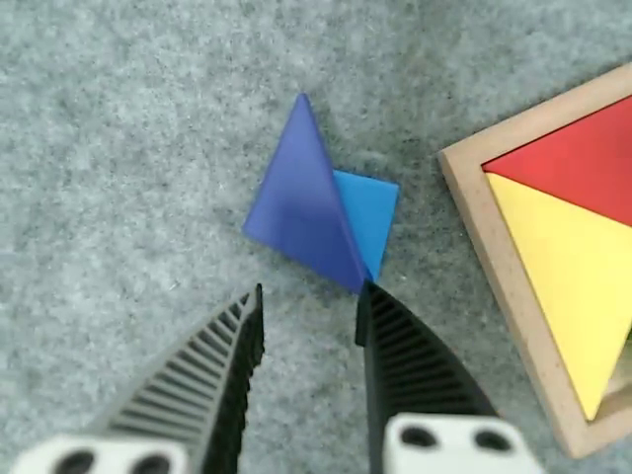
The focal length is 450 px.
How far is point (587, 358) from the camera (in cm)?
14.5
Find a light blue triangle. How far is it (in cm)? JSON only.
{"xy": [369, 199], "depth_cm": 14.3}
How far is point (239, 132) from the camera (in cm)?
15.3
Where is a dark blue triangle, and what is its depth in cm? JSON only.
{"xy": [297, 216], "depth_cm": 14.0}
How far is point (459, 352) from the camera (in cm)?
16.4
